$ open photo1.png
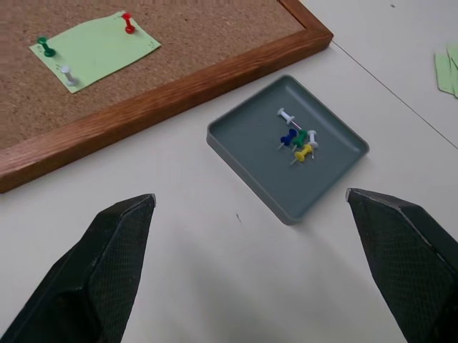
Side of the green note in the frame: left.
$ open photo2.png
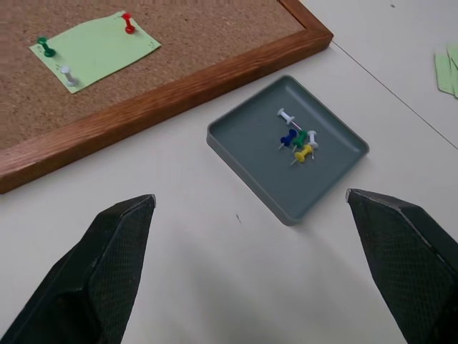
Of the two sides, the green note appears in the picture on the left.
